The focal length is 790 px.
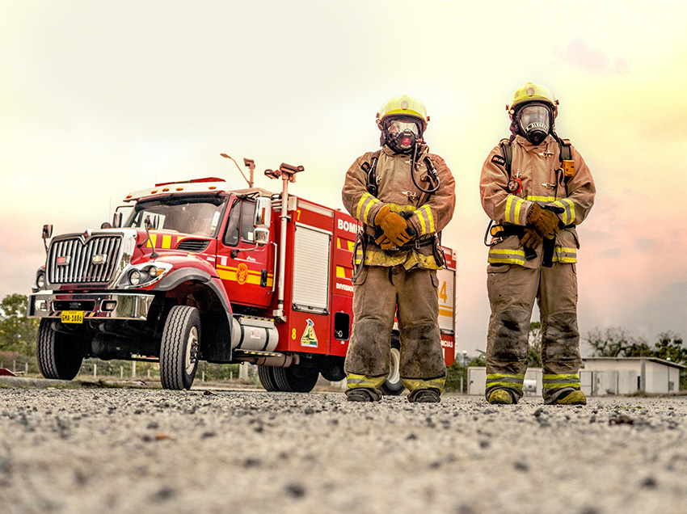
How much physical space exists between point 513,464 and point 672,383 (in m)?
41.1

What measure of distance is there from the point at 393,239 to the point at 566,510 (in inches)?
163

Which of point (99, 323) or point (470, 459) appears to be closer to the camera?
point (470, 459)

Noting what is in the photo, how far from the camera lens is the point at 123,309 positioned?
799cm

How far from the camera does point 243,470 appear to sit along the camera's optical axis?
85.1 inches

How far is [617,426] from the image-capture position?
11.4 ft

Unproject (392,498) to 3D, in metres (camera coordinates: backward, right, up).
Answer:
(-1.84, 0.11, -0.56)

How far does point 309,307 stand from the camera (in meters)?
10.6

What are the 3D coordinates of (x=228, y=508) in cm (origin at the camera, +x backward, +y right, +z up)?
(-175, -26, -56)

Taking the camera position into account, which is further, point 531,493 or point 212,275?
point 212,275

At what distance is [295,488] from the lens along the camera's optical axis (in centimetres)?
187

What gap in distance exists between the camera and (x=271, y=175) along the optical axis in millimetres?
10227

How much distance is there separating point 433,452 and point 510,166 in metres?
4.15

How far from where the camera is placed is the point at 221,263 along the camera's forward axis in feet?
30.1

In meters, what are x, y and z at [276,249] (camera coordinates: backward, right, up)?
(-10.15, -0.86, 0.10)

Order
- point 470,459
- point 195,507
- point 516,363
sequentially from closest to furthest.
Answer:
point 195,507 < point 470,459 < point 516,363

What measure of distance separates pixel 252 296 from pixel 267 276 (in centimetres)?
39

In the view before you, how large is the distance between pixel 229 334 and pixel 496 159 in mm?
3828

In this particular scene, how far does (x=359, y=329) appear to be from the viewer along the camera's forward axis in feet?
19.4

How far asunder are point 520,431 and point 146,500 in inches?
68.1

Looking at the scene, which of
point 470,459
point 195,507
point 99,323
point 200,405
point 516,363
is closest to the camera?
point 195,507

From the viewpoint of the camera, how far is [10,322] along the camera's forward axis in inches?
1515

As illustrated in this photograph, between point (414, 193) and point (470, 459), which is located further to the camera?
point (414, 193)
